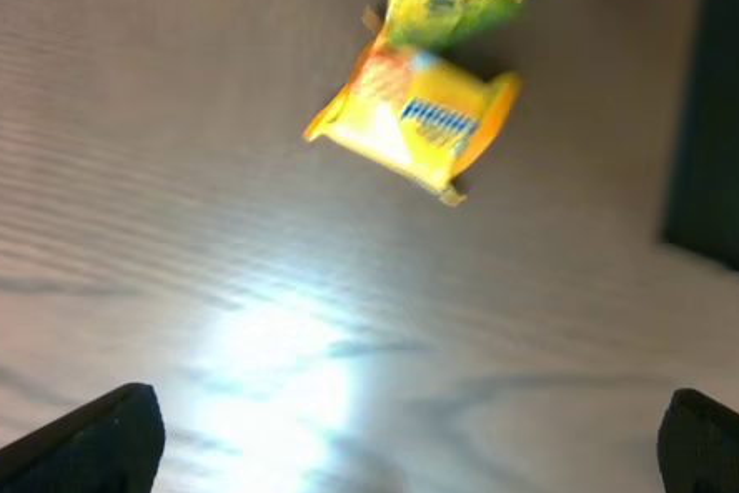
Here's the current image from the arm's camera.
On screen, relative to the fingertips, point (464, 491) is lower.
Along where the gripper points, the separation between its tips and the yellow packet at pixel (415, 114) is 15.9 centimetres.
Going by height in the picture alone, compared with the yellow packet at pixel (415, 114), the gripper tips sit lower.
